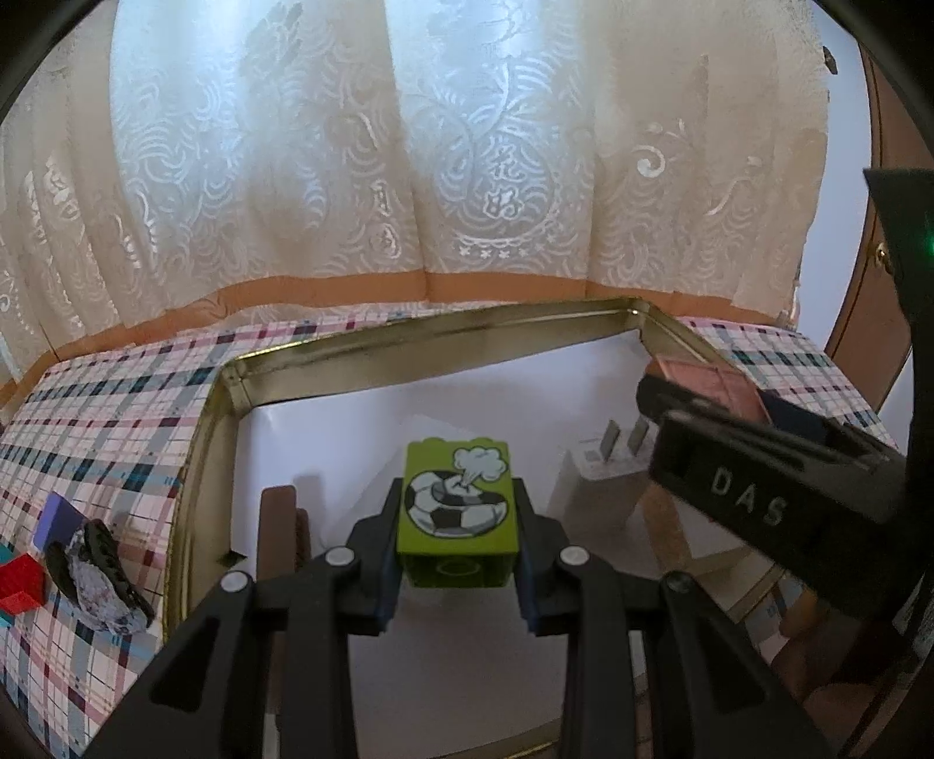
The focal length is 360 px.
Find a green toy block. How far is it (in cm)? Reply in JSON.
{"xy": [459, 525], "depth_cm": 8.9}
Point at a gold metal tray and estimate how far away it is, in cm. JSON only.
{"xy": [413, 349], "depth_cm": 21.1}
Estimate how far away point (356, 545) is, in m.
0.084
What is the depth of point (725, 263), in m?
0.275
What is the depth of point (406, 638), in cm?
11.2
